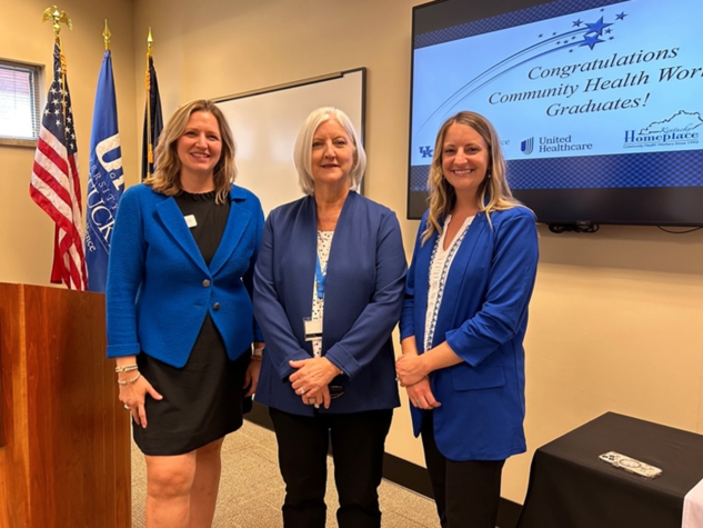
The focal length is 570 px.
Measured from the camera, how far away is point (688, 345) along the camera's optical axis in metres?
2.00

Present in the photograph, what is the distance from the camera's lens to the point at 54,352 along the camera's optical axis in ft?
5.64

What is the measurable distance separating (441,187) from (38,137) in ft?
10.9

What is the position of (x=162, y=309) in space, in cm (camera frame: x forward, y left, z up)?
(170, 57, -14)

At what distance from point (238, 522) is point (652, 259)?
6.65 feet

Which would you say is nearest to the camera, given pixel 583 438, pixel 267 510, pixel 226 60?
pixel 583 438

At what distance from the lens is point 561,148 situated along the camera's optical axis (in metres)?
2.19

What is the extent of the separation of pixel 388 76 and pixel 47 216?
282cm

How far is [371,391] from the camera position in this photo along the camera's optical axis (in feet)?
5.53

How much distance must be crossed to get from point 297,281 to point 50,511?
1.05m

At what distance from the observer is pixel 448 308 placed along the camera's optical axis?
160cm

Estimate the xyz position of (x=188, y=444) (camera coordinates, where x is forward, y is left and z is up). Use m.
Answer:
(1.73, 0.50, -0.55)

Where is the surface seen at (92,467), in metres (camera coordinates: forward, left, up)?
(1.89, 0.87, -0.68)

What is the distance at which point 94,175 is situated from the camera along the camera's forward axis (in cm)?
375

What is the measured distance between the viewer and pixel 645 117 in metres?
1.97

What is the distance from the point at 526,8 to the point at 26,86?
11.8ft

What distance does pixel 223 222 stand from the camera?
179 centimetres

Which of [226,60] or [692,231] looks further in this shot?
[226,60]

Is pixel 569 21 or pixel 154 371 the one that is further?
pixel 569 21

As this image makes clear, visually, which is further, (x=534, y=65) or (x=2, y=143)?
(x=2, y=143)

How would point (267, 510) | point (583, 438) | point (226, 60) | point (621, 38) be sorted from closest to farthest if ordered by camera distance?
point (583, 438) < point (621, 38) < point (267, 510) < point (226, 60)

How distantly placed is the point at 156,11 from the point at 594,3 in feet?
11.5

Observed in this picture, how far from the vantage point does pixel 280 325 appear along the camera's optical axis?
1.67 meters
